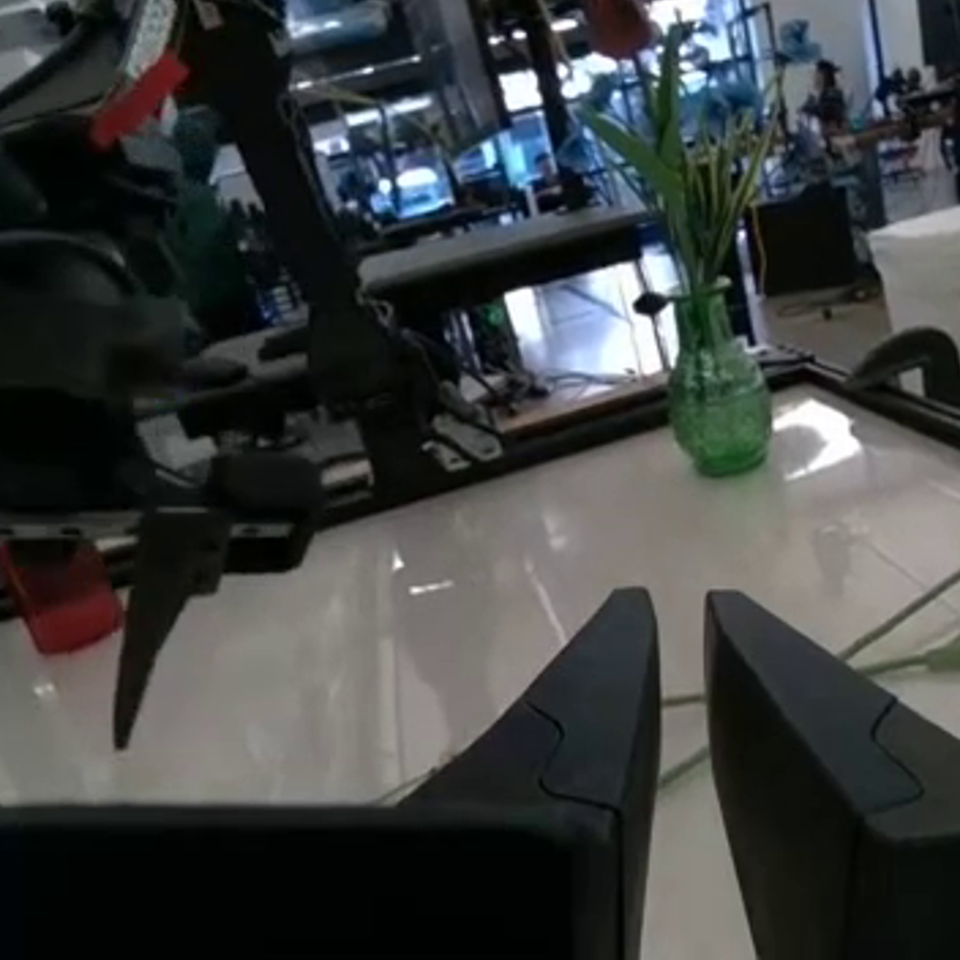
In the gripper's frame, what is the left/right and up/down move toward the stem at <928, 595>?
15.0 cm to the right; 15.3 cm down

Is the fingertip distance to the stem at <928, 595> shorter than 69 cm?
yes

